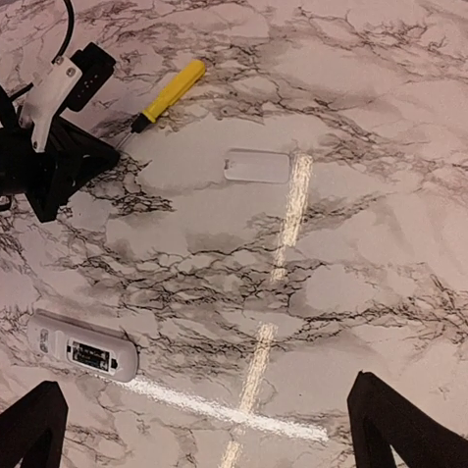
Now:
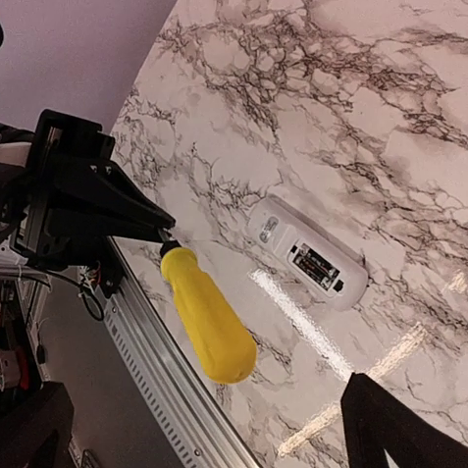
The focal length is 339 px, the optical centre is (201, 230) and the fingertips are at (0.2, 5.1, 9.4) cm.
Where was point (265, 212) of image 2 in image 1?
[36, 327]
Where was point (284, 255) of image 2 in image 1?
[63, 357]
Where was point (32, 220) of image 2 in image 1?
out of view
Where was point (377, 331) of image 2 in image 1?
[165, 383]
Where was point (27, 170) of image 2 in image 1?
out of view
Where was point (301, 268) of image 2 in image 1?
[81, 361]
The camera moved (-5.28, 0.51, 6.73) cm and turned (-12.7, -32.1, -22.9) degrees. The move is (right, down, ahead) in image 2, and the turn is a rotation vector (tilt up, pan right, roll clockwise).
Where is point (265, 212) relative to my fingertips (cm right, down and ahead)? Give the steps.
Match in image 1: (36, 327)
Lens distortion: too large to triangulate
Depth ≈ 33.5 cm
Right of the camera = (x − centre x) × depth / focal length = (265 − 201) × 33.5 / 339 = 6.3 cm
Down from the camera = (y − centre y) × depth / focal length = (212 − 230) × 33.5 / 339 = -1.8 cm
Offset = (right, down, depth) − fingertips = (6.3, -1.8, 33.5) − (0.2, 5.1, 9.4) = (6.1, -6.9, 24.1) cm
Between the fingers? no
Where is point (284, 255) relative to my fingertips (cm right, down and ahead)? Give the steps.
Match in image 1: (63, 357)
Lens distortion: too large to triangulate
Depth ≈ 31.5 cm
Right of the camera ≈ 7.9 cm
Down from the camera ≈ 2.4 cm
Offset = (right, down, depth) − fingertips = (7.9, 2.4, 31.5) − (0.2, 5.1, 9.4) = (7.7, -2.7, 22.1) cm
Between the fingers? no
